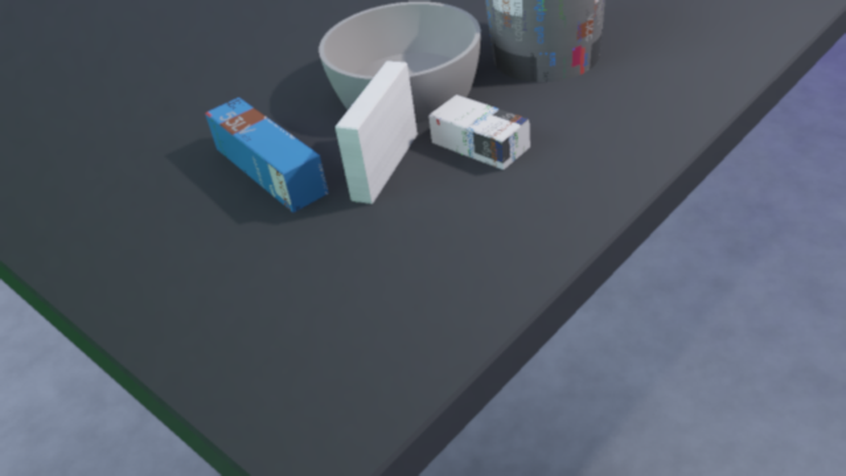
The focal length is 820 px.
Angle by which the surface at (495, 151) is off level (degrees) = 90
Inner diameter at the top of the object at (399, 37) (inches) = 4
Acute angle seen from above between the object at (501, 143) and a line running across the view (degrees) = 40
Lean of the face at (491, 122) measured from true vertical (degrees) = 90
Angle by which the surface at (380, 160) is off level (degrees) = 90
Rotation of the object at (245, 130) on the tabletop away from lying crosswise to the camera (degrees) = 51
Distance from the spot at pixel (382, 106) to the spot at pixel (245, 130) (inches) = 4
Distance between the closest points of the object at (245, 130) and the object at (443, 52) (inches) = 2
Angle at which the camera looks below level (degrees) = 40
